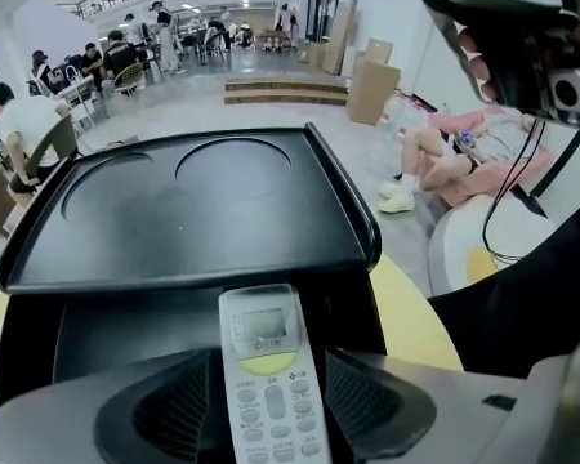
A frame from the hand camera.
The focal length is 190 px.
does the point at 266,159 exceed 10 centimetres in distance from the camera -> yes
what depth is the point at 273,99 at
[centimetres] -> 249.3 centimetres
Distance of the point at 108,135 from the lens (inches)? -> 73.1 inches
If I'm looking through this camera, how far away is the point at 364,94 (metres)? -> 2.155 metres
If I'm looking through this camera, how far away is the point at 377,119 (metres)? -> 2.372 metres
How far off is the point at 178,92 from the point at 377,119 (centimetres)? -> 294.8 centimetres
